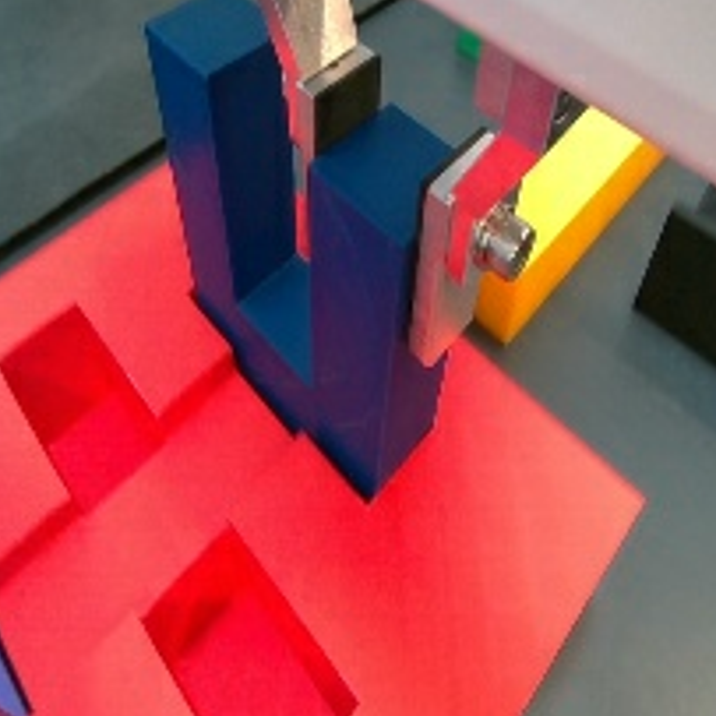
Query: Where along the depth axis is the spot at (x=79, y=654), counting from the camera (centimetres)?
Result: 16.4 cm
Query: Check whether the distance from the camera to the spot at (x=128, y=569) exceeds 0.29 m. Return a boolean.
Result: false
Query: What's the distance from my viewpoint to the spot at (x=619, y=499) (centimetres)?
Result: 17.7 cm
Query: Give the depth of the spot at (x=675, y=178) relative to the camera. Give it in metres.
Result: 0.346 m
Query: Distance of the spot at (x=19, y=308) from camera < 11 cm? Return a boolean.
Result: false
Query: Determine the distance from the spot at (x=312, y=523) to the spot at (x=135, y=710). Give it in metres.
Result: 0.063 m
